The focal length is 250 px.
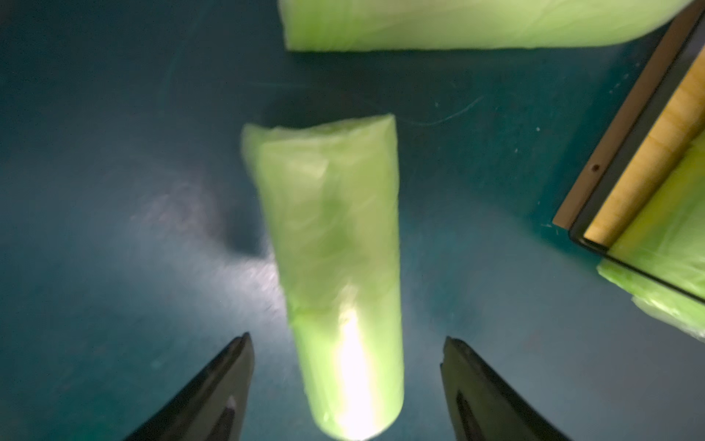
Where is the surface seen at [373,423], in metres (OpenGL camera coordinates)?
(0.012, -0.091, -0.114)

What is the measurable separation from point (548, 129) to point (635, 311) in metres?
0.200

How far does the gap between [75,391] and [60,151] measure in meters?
0.115

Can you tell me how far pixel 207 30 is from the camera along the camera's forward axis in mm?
91

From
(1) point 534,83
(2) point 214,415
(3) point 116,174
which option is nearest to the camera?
(2) point 214,415

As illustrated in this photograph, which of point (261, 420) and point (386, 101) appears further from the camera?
point (261, 420)

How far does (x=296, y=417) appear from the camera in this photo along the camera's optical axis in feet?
0.538

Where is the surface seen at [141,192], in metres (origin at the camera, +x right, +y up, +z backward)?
(-0.086, 0.008, -0.103)

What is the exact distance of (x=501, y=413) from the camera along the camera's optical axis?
0.061m

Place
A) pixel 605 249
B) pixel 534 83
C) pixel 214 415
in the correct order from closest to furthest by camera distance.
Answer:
pixel 214 415
pixel 534 83
pixel 605 249

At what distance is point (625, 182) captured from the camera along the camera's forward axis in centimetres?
14.1

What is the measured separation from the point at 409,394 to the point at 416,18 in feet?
0.689

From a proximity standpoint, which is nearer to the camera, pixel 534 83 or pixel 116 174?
pixel 116 174

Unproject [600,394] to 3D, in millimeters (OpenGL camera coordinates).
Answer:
(252, -170, -247)

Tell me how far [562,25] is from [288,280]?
126 mm

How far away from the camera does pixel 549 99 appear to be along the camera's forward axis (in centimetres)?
13.0

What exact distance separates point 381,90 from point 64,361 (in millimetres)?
191

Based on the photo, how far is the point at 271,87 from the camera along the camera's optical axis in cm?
10.1

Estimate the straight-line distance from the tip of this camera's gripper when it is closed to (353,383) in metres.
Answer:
0.018

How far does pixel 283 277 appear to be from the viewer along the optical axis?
3.66 inches

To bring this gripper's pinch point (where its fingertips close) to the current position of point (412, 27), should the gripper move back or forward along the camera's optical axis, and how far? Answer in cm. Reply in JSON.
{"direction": "back", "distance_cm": 2.0}

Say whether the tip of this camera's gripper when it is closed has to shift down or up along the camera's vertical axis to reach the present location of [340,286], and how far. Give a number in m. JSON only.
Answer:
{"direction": "up", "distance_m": 0.026}

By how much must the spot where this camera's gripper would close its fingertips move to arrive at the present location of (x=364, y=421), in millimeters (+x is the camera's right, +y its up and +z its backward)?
(7, -38, -17)

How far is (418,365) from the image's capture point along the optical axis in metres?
0.174

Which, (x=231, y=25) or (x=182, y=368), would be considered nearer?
(x=231, y=25)

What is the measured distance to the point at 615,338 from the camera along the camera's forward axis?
8.62 inches

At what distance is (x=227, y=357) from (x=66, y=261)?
3.43 inches
